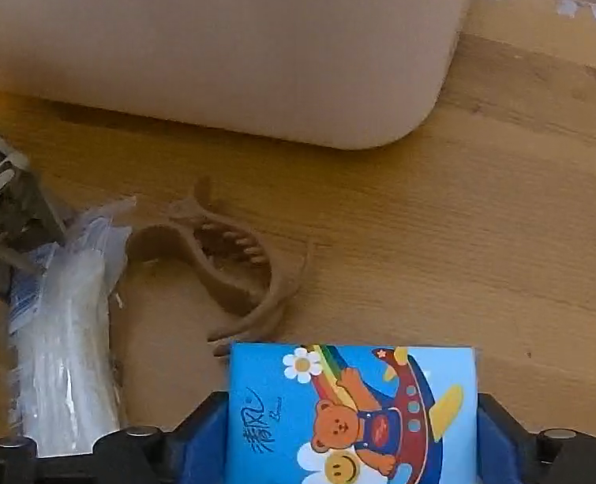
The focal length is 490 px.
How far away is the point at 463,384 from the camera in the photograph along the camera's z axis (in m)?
0.11

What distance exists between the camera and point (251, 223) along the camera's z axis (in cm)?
15.8

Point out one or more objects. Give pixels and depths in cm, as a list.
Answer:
- blue tissue pack (348,419): 11.0 cm

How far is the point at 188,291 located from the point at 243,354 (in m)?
0.04

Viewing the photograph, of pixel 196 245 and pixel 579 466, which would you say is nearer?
pixel 579 466

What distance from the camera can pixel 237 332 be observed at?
138 millimetres

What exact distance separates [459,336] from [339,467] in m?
0.05

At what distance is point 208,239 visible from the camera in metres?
0.15

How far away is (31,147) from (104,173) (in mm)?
46

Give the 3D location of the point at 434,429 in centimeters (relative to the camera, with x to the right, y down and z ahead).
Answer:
(3.2, 4.5, 10.7)

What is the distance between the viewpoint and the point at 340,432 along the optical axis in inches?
4.28

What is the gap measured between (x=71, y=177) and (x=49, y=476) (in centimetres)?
12.7

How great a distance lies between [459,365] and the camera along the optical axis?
0.370 ft

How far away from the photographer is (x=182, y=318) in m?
0.15

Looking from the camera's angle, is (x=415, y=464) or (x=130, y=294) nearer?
(x=415, y=464)

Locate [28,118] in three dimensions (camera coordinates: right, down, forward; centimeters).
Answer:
(-12.5, -5.6, 19.3)

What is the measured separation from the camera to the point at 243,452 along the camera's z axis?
0.11m

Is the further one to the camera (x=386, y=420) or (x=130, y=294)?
(x=130, y=294)
